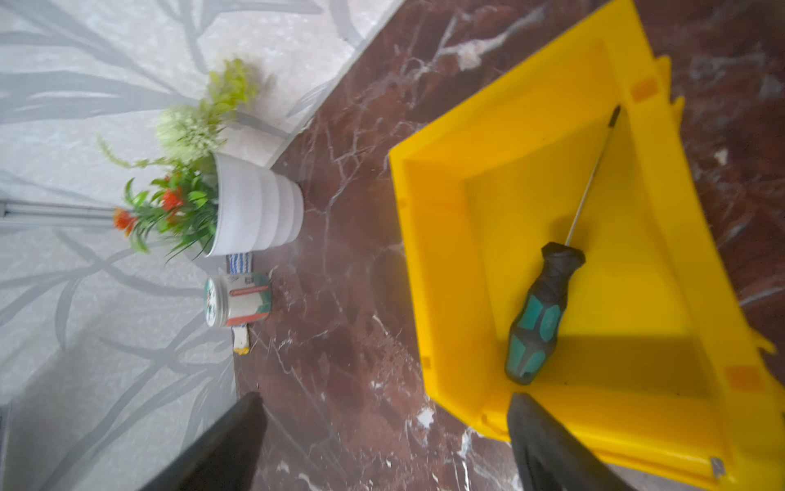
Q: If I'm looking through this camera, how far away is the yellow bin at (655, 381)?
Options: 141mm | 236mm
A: 141mm
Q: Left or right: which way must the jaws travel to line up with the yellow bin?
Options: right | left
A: right
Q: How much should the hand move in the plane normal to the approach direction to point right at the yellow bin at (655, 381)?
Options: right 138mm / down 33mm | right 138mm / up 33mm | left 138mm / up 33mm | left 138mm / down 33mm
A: right 138mm / down 33mm
